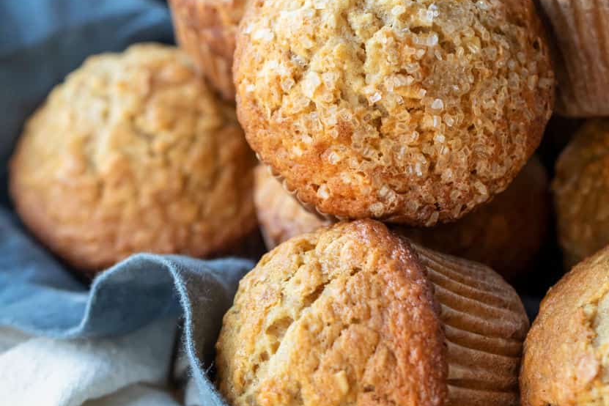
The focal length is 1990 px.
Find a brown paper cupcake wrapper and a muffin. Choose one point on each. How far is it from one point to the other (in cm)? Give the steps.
Brown paper cupcake wrapper: at (475, 379), depth ≈ 46.6 cm
Muffin: at (391, 77), depth ≈ 46.2 cm
Gap in the image plane ≈ 7.4 cm
Depth gap = 46.6 − 46.2 = 0.4 cm
Distance = √(gap in the image plane² + depth gap²) = √(7.4² + 0.4²) = 7.4 cm
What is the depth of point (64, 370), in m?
0.494
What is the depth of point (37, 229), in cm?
55.6
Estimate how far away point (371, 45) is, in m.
0.465
